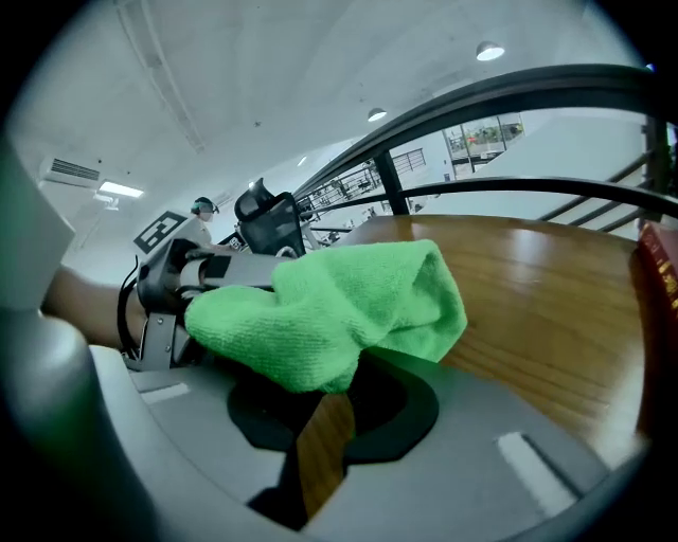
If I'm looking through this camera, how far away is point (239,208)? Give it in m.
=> 0.89 metres
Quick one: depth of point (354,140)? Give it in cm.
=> 437 centimetres
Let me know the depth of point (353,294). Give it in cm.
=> 8 centimetres
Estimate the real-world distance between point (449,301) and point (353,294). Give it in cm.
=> 8 centimetres
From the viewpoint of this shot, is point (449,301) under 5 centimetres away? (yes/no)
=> No
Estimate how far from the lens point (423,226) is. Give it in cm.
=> 36 centimetres
